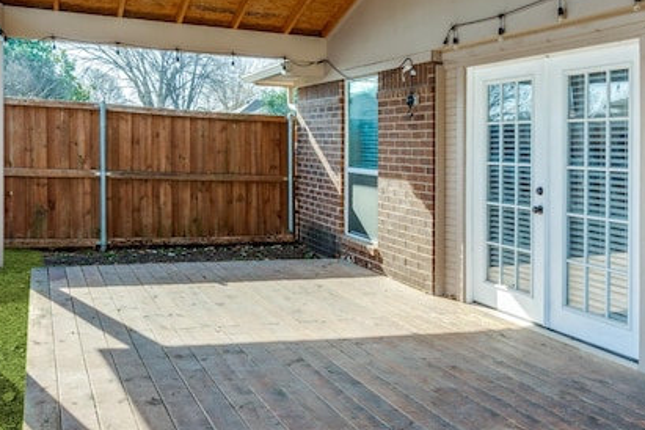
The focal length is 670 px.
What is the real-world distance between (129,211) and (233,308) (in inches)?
147

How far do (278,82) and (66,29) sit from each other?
294cm

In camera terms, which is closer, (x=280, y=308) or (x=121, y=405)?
(x=121, y=405)

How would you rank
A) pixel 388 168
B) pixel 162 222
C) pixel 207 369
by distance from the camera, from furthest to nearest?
pixel 162 222 → pixel 388 168 → pixel 207 369

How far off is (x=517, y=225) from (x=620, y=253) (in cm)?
104

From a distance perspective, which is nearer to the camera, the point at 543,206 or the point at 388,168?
the point at 543,206

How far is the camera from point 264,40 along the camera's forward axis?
792 cm

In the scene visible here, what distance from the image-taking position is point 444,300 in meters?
5.78

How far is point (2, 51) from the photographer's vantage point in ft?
23.2

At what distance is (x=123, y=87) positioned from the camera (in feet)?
63.8

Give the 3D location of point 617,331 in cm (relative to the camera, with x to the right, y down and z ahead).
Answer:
(185, 73, 415)

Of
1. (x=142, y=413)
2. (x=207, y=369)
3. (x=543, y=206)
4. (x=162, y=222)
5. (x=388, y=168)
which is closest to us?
(x=142, y=413)

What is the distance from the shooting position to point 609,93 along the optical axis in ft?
13.5

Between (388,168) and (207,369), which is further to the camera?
(388,168)

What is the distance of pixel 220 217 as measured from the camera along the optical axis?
359 inches

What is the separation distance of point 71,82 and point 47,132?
12.4 m

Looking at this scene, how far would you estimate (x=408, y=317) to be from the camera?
17.1 feet

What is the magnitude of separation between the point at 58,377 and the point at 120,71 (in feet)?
54.9

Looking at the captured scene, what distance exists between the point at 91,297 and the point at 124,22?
3266mm

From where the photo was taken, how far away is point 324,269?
7.25 metres

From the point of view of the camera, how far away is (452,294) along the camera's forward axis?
5.85 meters

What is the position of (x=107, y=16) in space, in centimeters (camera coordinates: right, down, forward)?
(-236, -219, 733)

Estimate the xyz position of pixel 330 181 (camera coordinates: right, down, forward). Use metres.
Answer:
(0.10, -0.42, 8.14)
